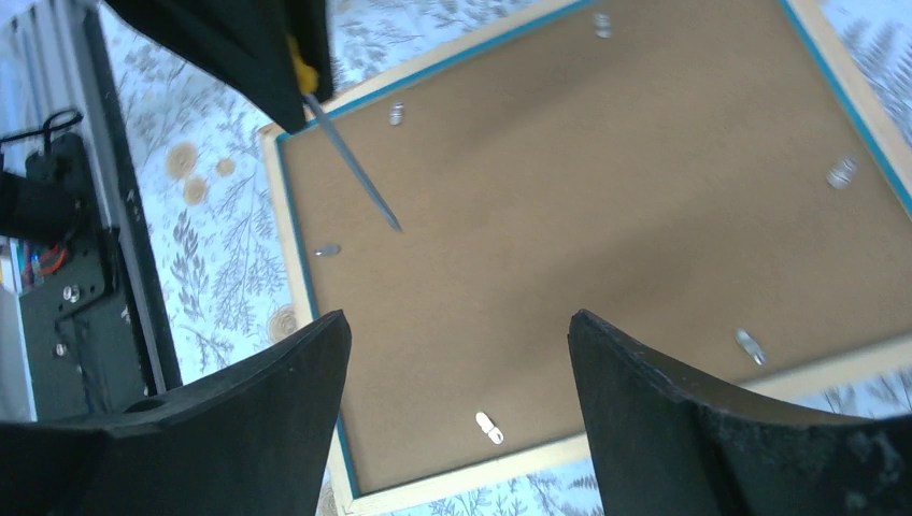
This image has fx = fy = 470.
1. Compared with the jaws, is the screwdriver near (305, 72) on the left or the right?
left
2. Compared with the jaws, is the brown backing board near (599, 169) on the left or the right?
right
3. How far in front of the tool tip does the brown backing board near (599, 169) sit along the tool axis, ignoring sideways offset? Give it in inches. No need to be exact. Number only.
8
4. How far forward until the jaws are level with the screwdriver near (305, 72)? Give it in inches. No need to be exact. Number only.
4
